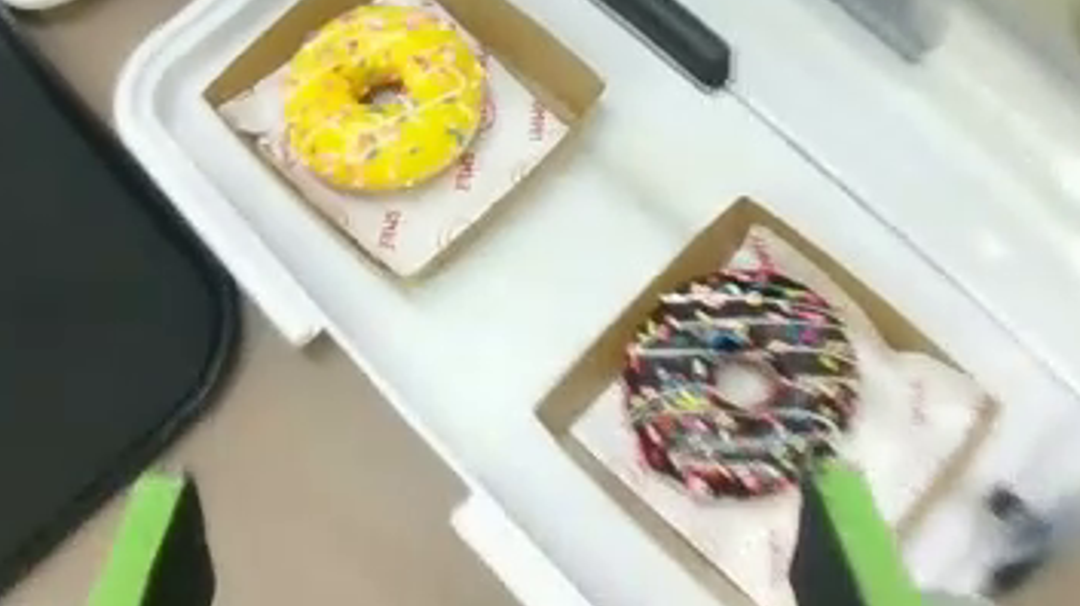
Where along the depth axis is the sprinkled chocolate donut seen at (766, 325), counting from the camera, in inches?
Roughly 16.0 inches from the viewpoint.

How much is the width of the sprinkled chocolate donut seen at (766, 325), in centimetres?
The sprinkled chocolate donut seen at (766, 325): about 8.8 centimetres.

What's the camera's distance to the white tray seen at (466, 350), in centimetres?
Depth: 45.7 centimetres.

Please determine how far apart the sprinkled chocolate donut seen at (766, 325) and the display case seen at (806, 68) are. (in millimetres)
Close to 145 millimetres.

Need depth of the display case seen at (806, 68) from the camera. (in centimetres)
The camera is 29.3 centimetres from the display case seen at (806, 68).

